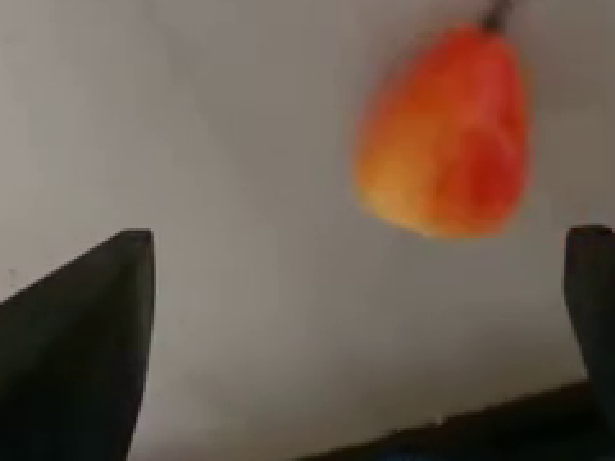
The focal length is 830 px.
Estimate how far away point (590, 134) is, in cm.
14.5
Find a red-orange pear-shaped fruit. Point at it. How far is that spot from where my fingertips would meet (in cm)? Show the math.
Where the fingertips would meet: at (357, 259), depth ≈ 10.9 cm
Red-orange pear-shaped fruit: at (442, 167), depth ≈ 13.0 cm
Forward = object depth - fingertip depth = 13.0 - 10.9 = 2.1 cm
Right of the fingertips ≈ 1.5 cm
Down from the fingertips ≈ -1.1 cm
Total distance = √(forward² + right² + down²) = √(2.1² + 1.5² + (-1.1)²) = 2.8 cm
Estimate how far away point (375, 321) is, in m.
0.177
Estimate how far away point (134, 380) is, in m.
0.095
